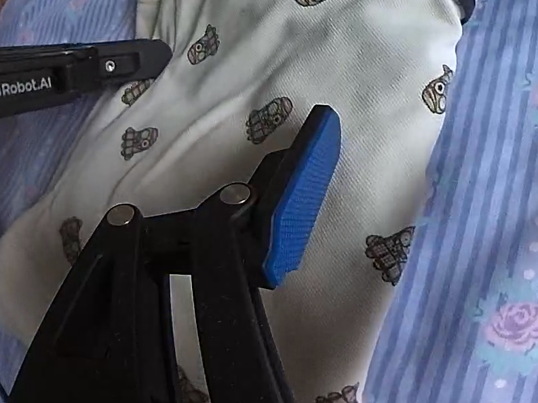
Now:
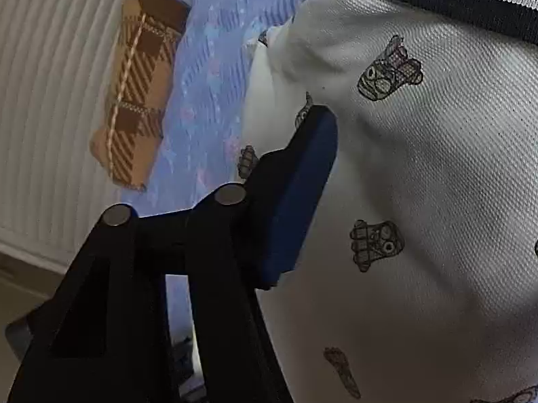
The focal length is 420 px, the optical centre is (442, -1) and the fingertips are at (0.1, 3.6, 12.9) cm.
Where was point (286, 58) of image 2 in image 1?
out of view
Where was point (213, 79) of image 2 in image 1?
[73, 10]
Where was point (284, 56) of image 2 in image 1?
out of view
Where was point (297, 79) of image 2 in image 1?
out of view
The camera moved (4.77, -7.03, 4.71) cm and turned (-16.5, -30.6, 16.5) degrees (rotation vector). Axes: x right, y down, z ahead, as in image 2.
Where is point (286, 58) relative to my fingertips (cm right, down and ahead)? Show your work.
Match in image 1: out of view, so can't triangulate
Depth: about 15.7 cm
Right of the camera: about -6.2 cm
Down from the camera: about 2.3 cm
From the fingertips = (right, down, depth) - fingertips = (-6.2, 2.3, 15.7) - (0.1, 3.6, 12.9) = (-6.3, -1.3, 2.8) cm
Between the fingers? no
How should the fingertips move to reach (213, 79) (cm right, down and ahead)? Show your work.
Match in image 1: (73, 10)
Lens distortion: too large to triangulate
Depth: about 27.5 cm
Right of the camera: about -17.1 cm
Down from the camera: about 5.9 cm
From the fingertips = (right, down, depth) - fingertips = (-17.1, 5.9, 27.5) - (0.1, 3.6, 12.9) = (-17.2, 2.3, 14.6) cm
Between the fingers? no
